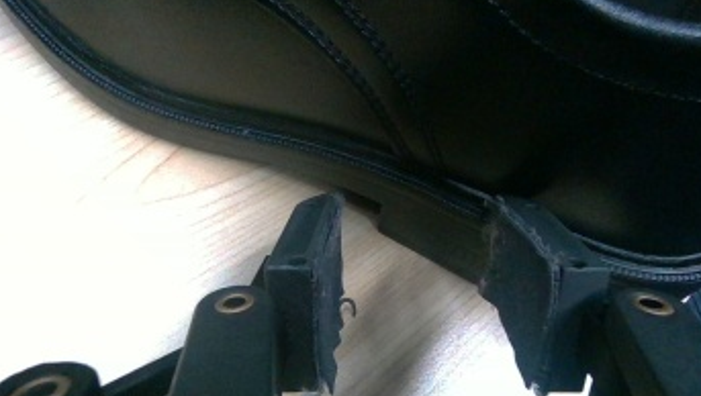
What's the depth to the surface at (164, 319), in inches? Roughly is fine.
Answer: 5 in
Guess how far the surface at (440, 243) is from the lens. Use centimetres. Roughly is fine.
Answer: 11 cm
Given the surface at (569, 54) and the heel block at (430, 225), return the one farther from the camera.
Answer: the heel block at (430, 225)
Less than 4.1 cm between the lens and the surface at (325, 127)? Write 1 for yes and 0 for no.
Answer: 0
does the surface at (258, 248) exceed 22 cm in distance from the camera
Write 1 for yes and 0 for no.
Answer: 0
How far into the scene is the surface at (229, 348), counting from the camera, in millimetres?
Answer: 61 mm
